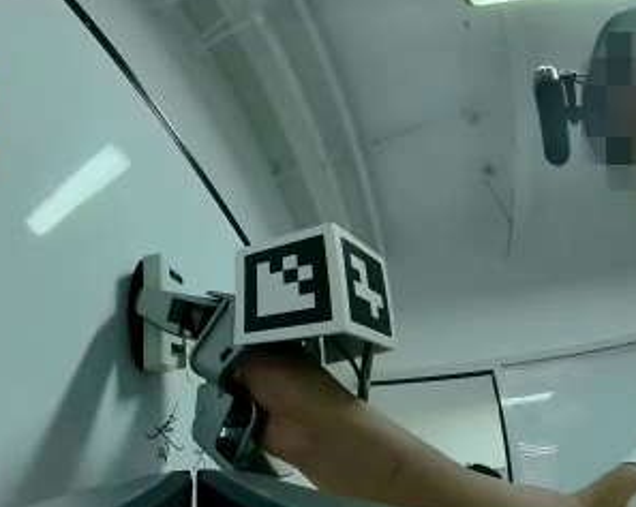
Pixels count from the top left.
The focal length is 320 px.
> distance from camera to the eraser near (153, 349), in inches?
9.6
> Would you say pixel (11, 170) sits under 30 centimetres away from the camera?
Yes.
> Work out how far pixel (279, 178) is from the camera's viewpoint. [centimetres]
244.4
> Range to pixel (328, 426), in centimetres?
17.7
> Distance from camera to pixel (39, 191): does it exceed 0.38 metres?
No.
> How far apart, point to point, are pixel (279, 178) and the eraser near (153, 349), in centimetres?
229.5
